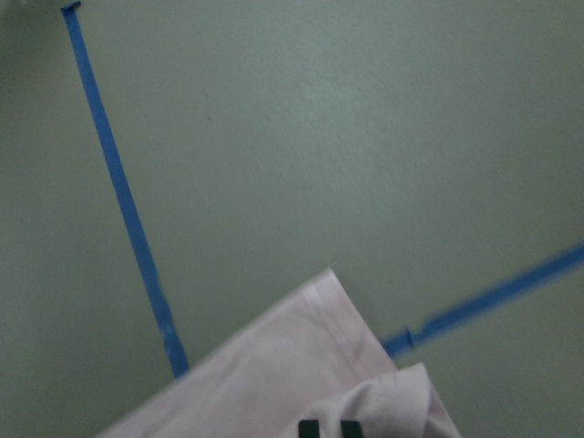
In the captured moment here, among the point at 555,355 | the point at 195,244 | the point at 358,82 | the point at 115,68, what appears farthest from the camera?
the point at 115,68

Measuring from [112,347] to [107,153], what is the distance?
137 millimetres

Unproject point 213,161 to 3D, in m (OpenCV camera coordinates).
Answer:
(-0.056, -0.040, 0.295)

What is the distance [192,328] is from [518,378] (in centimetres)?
18.6

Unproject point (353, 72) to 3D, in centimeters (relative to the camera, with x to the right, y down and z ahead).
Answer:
(4.4, -10.6, 30.9)

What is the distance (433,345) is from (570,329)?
76mm

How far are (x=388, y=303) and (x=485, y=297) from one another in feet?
0.183

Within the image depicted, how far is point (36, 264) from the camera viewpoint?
0.919 feet

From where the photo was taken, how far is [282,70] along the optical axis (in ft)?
1.037

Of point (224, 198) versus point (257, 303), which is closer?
point (257, 303)

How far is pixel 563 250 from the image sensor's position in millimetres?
249

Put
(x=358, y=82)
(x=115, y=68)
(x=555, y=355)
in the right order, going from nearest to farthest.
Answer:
(x=555, y=355)
(x=358, y=82)
(x=115, y=68)

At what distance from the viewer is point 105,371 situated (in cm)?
25.0

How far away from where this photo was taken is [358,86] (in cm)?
30.5

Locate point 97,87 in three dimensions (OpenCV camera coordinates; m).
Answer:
(-0.152, -0.101, 0.327)

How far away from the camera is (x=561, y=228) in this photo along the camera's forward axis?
0.254 meters

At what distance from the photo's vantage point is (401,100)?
0.297m

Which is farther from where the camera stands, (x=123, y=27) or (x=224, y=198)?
(x=123, y=27)

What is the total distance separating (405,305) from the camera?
24.6cm

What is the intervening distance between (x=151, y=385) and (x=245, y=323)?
63 millimetres

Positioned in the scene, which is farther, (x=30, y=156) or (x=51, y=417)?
(x=30, y=156)

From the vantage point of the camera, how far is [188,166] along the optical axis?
11.64 inches

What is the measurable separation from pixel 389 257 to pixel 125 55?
259 mm
